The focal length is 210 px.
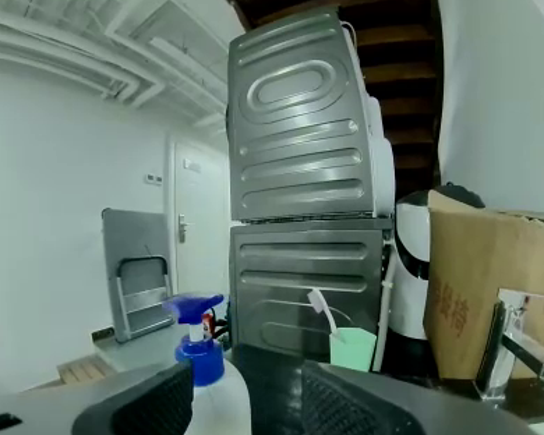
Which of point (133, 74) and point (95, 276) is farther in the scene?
point (133, 74)

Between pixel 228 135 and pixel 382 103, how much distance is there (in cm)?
152.0

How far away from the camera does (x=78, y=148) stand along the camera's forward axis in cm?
137.9

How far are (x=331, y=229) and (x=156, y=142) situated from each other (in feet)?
7.498

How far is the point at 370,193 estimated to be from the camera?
0.587 m

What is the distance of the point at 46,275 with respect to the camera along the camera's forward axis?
1018 mm

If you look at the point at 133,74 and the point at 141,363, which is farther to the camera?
the point at 133,74

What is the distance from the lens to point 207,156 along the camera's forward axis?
291.7cm

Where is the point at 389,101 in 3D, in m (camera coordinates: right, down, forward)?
(0.983, -0.990, 1.631)

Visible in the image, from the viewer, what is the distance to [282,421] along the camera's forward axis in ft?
0.658

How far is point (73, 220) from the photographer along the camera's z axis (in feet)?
4.226

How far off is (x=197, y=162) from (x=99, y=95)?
1.411 meters

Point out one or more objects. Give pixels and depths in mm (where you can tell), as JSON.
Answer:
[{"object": "green cup", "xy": [352, 349], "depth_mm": 260}, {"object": "faucet", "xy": [505, 333]}]

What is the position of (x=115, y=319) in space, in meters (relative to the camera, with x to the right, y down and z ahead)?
(-1.254, 0.783, 1.272)

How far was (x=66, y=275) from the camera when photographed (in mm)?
1158

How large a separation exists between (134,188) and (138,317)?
4.099 feet

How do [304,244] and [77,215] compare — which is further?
[77,215]

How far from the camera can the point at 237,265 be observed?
0.739 meters
